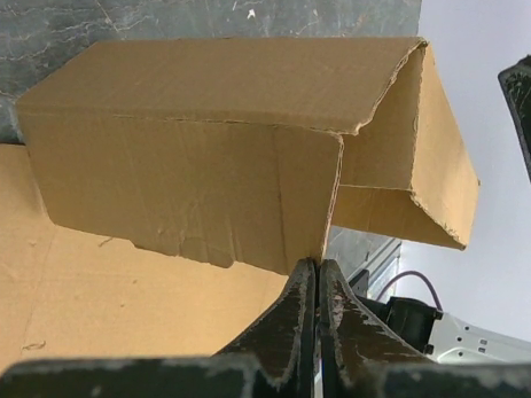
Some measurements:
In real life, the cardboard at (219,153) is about 23 cm long.
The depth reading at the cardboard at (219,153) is 16 cm.
